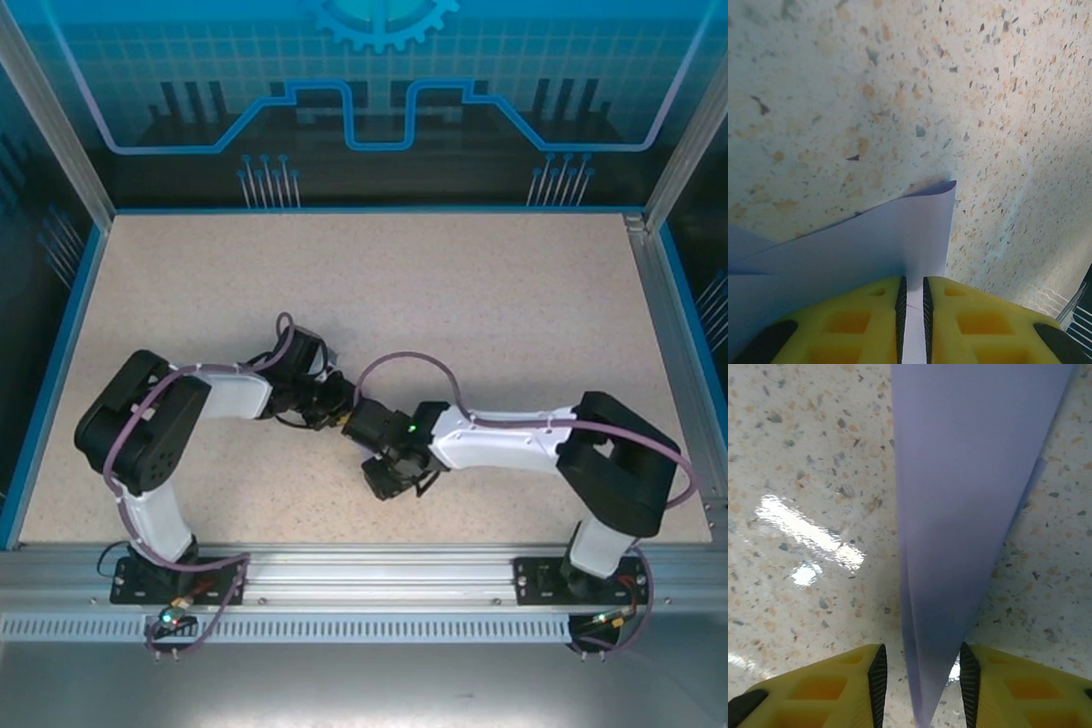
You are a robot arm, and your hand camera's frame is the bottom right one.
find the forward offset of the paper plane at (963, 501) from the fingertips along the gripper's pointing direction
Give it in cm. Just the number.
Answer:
1.8
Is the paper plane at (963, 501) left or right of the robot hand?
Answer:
right
